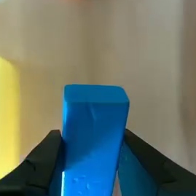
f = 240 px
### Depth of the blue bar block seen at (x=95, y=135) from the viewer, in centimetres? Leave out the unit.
8.5

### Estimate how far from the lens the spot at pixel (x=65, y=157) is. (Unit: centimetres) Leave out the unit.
7.6

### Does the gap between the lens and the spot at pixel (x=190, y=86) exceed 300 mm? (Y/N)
N

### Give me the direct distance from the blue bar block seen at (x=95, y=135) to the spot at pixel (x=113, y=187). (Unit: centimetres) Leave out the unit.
2.0

